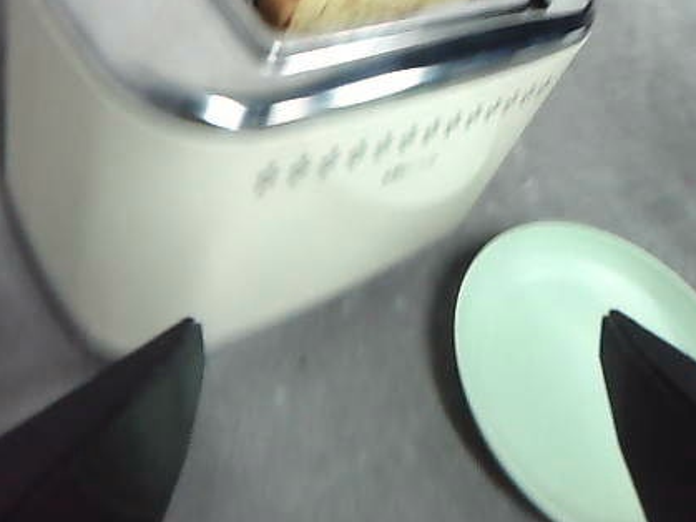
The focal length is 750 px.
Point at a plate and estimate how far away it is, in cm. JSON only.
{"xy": [537, 293], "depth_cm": 48.8}
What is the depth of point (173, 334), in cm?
11.2
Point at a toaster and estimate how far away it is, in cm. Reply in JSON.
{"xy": [216, 168], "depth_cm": 25.8}
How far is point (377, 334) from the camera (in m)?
0.426
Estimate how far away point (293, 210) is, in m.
0.301
